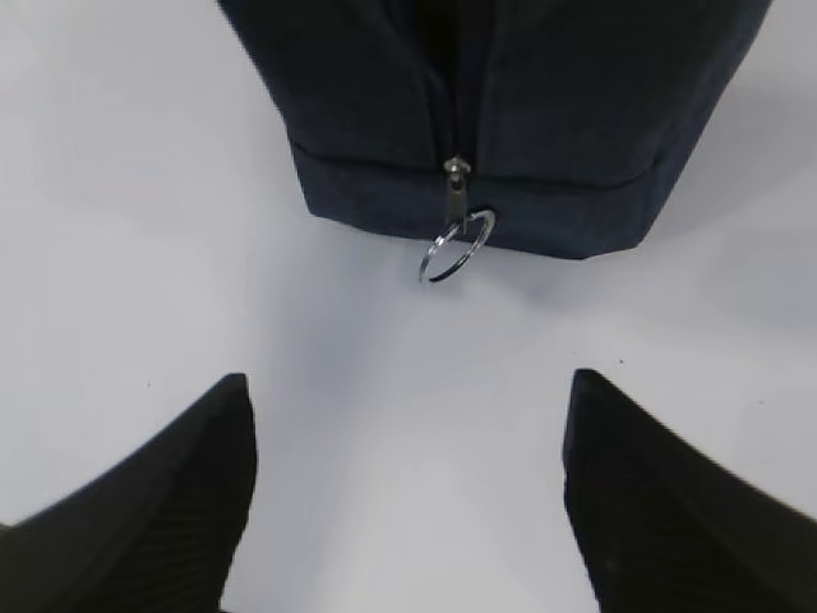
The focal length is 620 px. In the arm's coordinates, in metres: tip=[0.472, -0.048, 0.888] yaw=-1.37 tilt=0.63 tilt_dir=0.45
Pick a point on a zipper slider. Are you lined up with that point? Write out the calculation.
Zipper slider: at (457, 169)
Going straight down, the gripper lands at: (457, 407)
Offset right in the picture ≈ 0.009 m
Offset up in the picture ≈ 0.063 m
Picture right, in the arm's axes = (cos(yaw), sin(yaw)) = (cos(-1.37), sin(-1.37)) = (0.199, -0.980)
Picture up, in the arm's axes = (-sin(yaw), cos(yaw)) = (0.980, 0.199)
Move = offset right × picture right + offset up × picture up = 0.009 × (0.199, -0.980) + 0.063 × (0.980, 0.199) = (0.064, 0.004) m
Goal = tip + move = (0.472, -0.048) + (0.064, 0.004) = (0.536, -0.044) m
Distance to move = √(0.064² + 0.004²) = 0.064 m
Lined up (within 0.02 m)? 0.064 ≥ 0.02, so no
